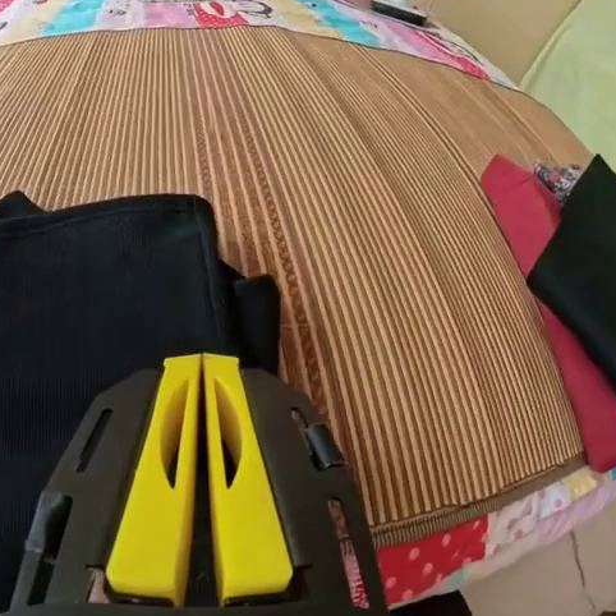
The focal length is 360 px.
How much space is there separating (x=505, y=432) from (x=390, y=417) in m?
0.13

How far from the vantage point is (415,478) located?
25.4 centimetres

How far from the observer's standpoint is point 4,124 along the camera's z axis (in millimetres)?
350

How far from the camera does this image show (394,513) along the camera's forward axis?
0.23m

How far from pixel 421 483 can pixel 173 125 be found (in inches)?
18.46

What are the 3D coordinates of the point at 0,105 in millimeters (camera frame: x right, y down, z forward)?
(-434, -348, 374)

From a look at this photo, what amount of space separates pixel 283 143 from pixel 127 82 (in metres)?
0.28

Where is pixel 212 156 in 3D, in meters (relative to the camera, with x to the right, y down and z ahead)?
(-0.099, -0.177, 0.388)

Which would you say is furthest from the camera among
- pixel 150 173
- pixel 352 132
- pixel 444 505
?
pixel 352 132

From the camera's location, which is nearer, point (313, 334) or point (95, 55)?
point (313, 334)

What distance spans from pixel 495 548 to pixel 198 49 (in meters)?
0.85

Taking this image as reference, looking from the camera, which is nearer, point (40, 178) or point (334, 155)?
point (40, 178)

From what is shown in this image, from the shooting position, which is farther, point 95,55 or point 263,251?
point 95,55

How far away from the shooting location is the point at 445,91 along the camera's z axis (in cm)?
76.8

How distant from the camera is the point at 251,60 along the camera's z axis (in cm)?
58.4

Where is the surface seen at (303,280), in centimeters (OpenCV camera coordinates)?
(-0.4, -2.4, 32.2)

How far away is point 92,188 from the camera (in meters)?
0.32

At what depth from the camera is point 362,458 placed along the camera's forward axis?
0.819 ft

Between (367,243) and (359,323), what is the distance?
10.2 cm

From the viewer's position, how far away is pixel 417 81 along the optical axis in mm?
750

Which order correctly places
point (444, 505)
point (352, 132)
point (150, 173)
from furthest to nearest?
1. point (352, 132)
2. point (150, 173)
3. point (444, 505)

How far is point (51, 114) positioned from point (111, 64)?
0.19 metres

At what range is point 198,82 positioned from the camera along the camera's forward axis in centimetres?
49.4
